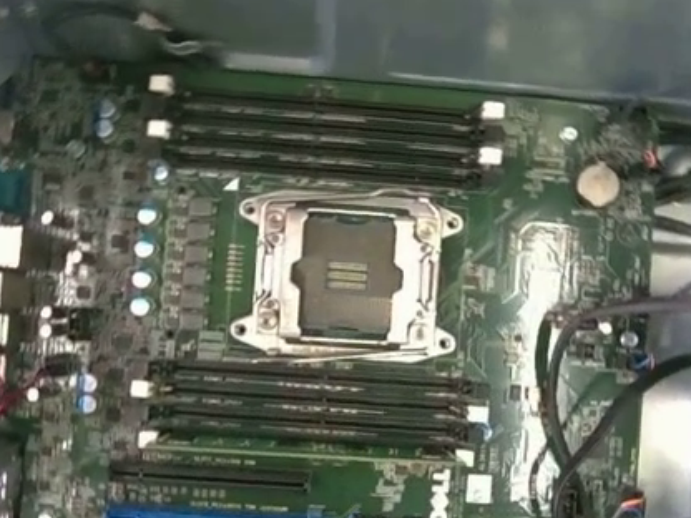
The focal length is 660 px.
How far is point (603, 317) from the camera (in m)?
0.301
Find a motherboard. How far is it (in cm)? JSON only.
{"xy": [283, 288], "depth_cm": 29.7}
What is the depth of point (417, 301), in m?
0.302
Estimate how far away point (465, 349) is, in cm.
30.6
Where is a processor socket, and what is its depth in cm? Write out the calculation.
Location: (346, 263)
Edges: (257, 272), (438, 280)
Apparent size = √((438 - 257)² + (280 - 272)²) = 181 px
Actual size ≈ 8.3 cm
Distance from the camera = focal length × actual size / apparent size = 660 × 8.3 / 181 = 30.3 cm
